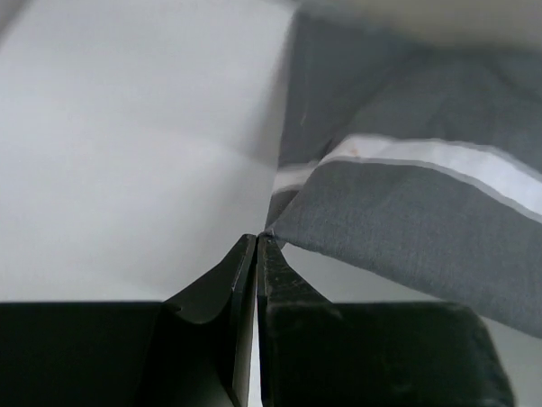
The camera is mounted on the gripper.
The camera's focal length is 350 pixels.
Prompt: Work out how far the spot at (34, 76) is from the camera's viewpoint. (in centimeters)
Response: It's 33.3 centimeters away.

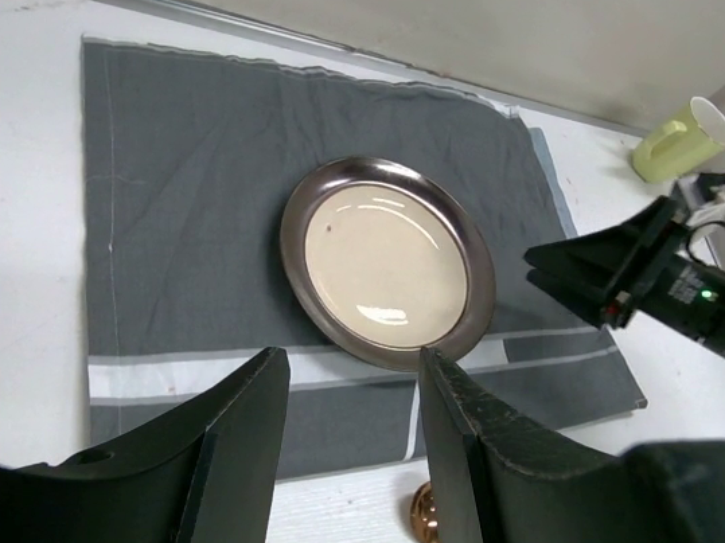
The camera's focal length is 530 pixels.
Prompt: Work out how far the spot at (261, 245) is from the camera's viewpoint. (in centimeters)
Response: It's 46.2 centimeters away.

